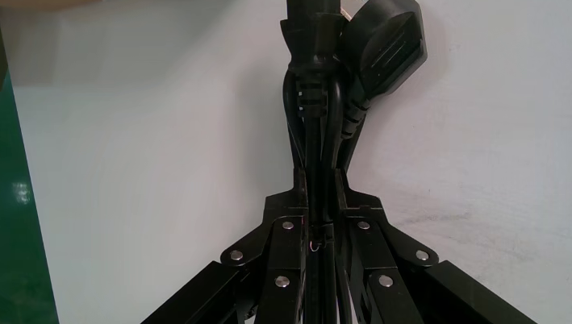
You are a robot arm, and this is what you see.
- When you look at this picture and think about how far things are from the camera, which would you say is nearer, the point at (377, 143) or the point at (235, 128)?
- I'd say the point at (377, 143).
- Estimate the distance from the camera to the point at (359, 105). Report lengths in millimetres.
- 144mm.
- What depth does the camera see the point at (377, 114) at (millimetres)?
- I'd say 170mm.
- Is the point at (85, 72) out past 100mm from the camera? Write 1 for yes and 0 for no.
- 1
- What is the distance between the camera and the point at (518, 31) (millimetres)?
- About 140mm.
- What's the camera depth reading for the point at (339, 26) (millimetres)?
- The camera is 136mm from the point at (339, 26).
